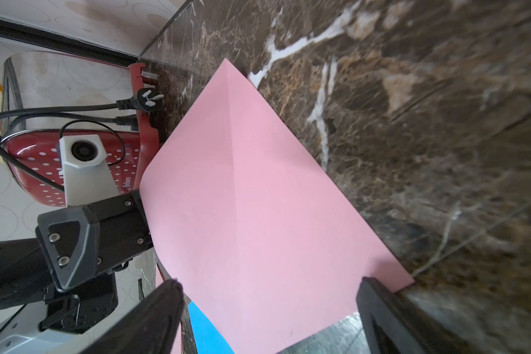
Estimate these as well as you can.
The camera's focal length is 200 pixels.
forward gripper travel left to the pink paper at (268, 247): 2 inches
